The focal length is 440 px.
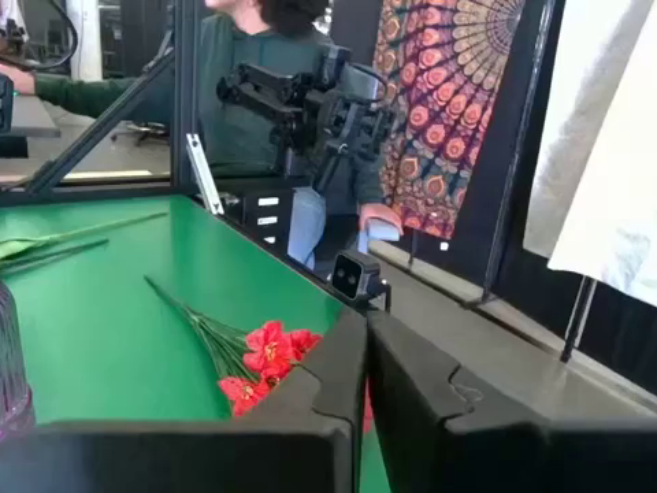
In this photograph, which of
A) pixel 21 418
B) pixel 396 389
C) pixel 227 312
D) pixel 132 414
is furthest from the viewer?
pixel 227 312

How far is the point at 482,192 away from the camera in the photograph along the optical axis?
2278 millimetres

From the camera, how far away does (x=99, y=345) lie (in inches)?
14.32

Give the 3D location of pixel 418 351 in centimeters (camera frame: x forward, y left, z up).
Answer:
(8.0, -1.6, -1.9)

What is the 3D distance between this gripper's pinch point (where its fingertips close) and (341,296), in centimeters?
38.3

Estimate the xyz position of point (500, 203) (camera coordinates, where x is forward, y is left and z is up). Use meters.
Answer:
(2.217, -0.858, 0.215)

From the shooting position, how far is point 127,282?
1.537 feet

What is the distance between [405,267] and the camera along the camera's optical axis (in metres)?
2.798

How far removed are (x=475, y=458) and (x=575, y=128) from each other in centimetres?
214.2

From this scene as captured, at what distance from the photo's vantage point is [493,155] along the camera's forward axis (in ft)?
7.170

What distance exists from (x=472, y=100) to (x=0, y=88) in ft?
6.814

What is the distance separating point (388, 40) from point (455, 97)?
591mm

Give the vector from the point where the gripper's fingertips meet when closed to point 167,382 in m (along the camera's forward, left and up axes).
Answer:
(0.226, 0.132, -0.084)

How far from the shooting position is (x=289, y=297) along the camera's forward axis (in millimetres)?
489

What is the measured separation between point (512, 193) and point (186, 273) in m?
2.001

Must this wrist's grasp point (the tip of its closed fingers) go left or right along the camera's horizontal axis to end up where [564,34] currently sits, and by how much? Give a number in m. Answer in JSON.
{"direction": "right", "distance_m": 0.959}

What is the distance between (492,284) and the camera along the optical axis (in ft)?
7.784

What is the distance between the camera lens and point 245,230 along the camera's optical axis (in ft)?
2.170

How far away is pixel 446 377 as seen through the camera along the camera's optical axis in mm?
69

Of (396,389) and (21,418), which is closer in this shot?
(396,389)

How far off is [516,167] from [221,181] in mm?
1714

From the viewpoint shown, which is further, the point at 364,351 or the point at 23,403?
the point at 23,403

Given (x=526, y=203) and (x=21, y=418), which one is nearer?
(x=21, y=418)

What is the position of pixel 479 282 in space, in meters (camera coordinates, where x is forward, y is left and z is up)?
(2.403, -0.819, -0.197)

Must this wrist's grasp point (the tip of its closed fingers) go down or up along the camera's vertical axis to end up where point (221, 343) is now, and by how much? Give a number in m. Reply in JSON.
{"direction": "down", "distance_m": 0.059}

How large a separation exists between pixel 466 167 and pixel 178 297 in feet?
6.788

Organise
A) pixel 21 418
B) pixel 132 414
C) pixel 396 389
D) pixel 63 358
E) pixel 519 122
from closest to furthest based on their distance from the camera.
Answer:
pixel 396 389 < pixel 21 418 < pixel 132 414 < pixel 63 358 < pixel 519 122
